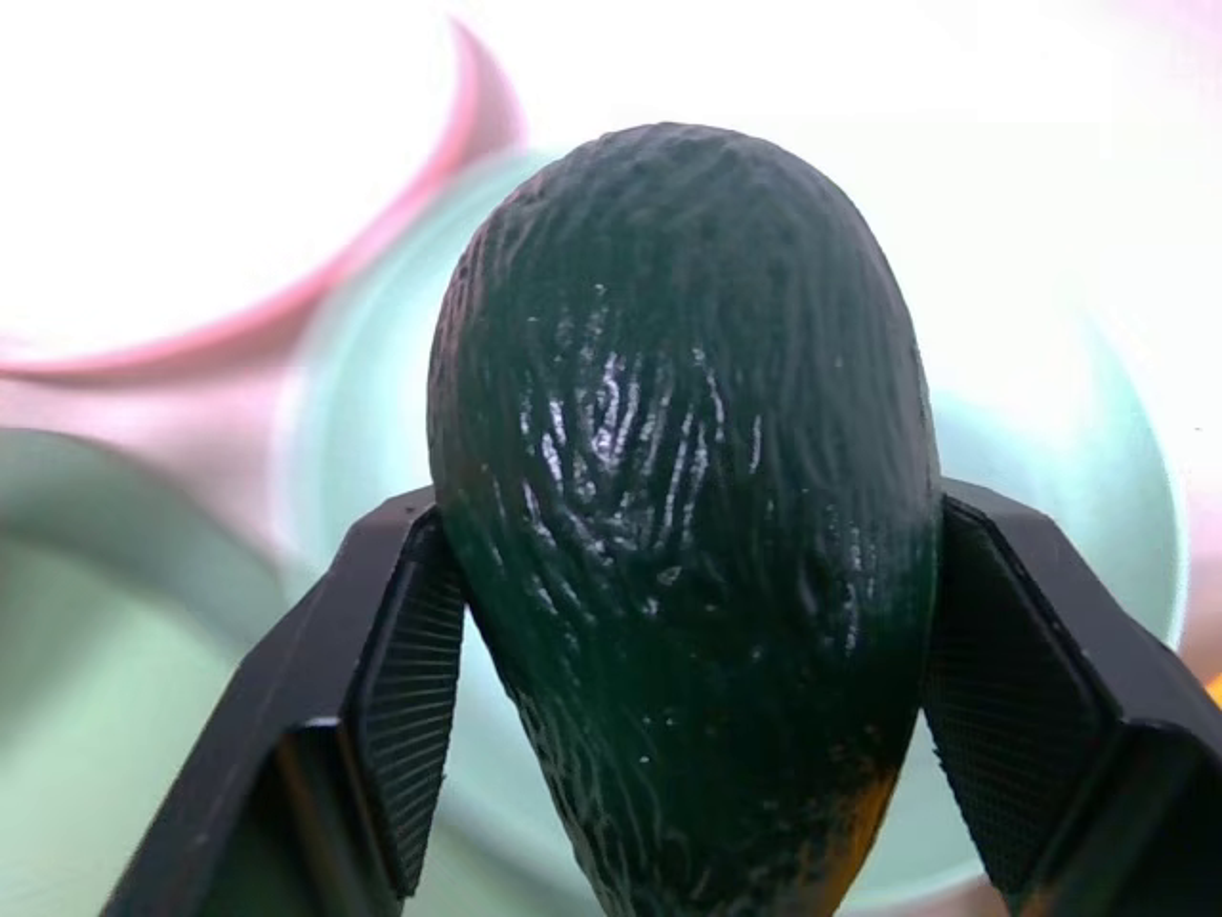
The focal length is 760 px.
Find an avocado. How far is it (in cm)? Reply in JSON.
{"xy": [684, 453], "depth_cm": 6.4}
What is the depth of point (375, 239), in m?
0.21
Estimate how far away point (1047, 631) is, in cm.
6.4
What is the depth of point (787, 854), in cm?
6.9
